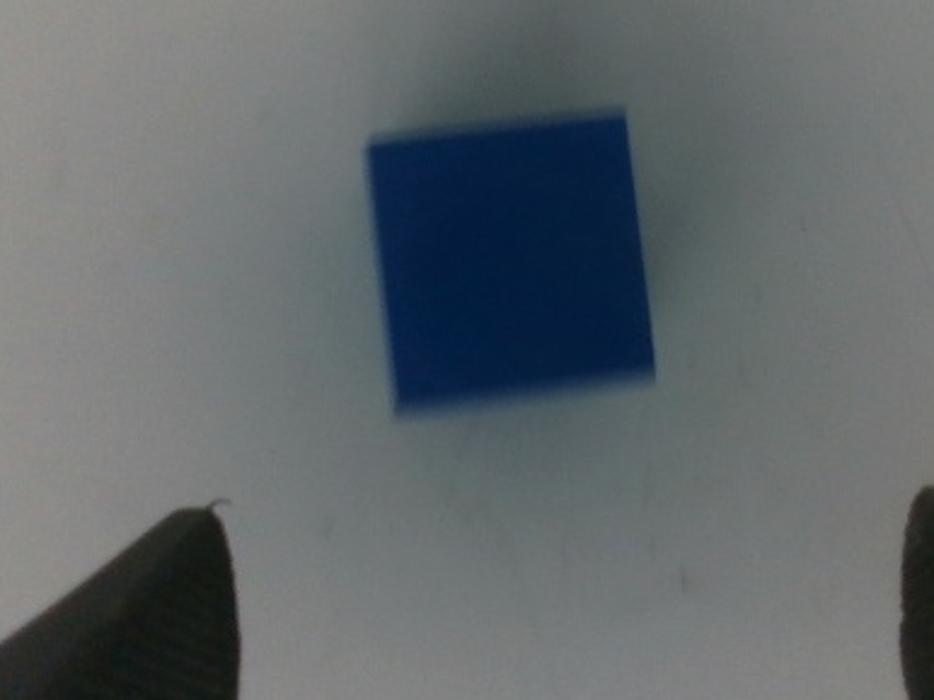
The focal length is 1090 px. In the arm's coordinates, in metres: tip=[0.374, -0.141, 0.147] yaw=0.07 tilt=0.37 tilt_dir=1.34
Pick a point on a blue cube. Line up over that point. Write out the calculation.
Blue cube: at (509, 260)
Where the gripper would land: (496, 407)
Error right in the image ≈ 0.000 m
Error up in the image ≈ 0.034 m
Image right, in the arm's axes = (cos(yaw), sin(yaw)) = (cos(0.07), sin(0.07)) = (0.998, 0.070)
Image up, in the arm's axes = (-sin(yaw), cos(yaw)) = (-0.070, 0.998)
Move = error right * image right + error up * image up = 0.000 * (0.998, 0.070) + 0.034 * (-0.070, 0.998) = (-0.002, 0.034) m
Target = tip + move = (0.374, -0.141) + (-0.002, 0.034) = (0.372, -0.107) m
Length of the move = sqrt((-0.002)^2 + 0.034^2) = 0.034 m
Lined up before moving (within 0.02 m)? 0.034 >= 0.02, so no
